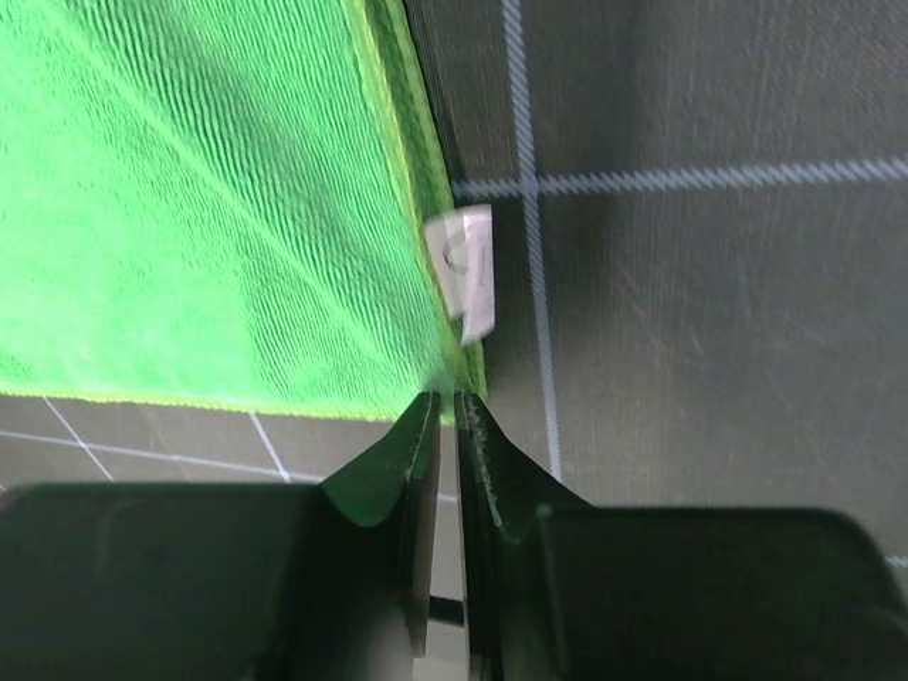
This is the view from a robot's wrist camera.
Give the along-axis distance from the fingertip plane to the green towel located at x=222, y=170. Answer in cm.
2.6 cm

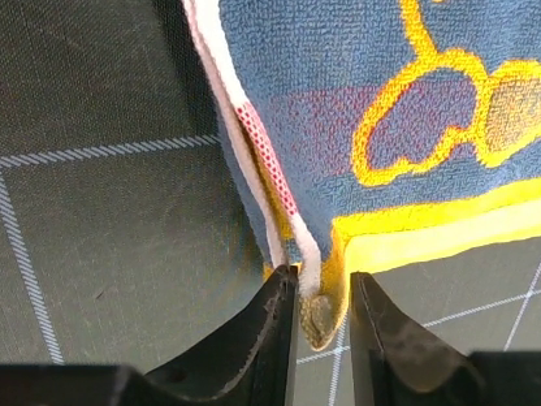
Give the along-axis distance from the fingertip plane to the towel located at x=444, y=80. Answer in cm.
4.6 cm

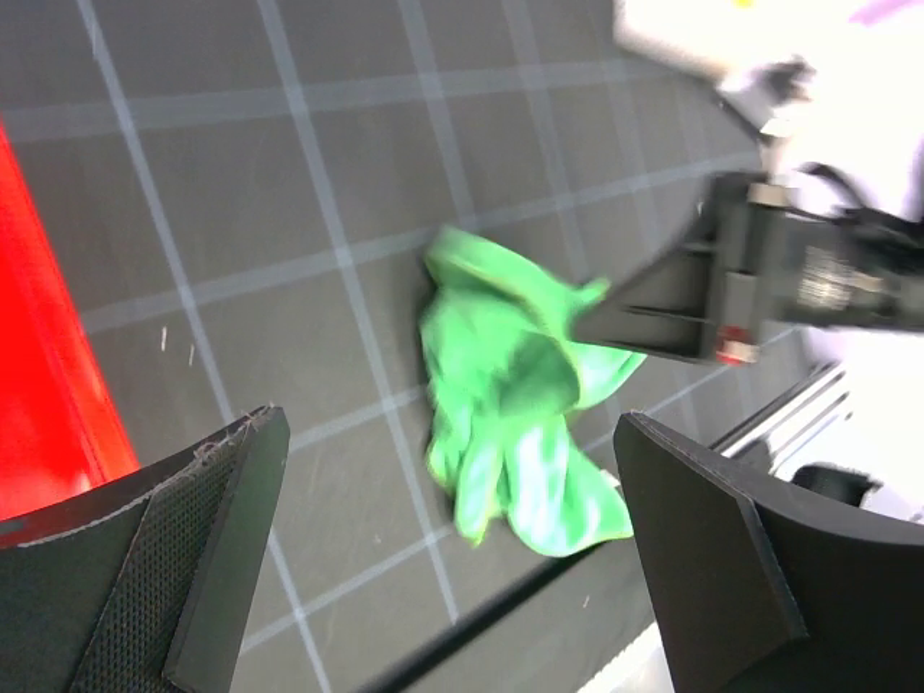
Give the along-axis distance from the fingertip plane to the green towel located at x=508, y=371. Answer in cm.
18.2 cm

